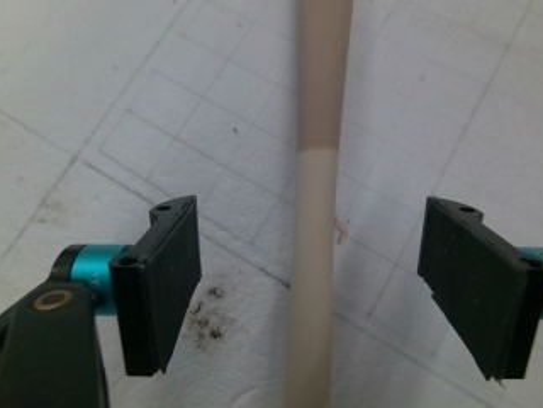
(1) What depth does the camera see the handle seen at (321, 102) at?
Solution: 143 mm.
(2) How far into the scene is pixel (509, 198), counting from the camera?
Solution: 131 mm.
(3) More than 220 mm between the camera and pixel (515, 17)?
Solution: No.
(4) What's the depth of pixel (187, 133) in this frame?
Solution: 145 mm.
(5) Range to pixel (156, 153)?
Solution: 144 mm.
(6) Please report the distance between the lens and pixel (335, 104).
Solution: 143 mm.
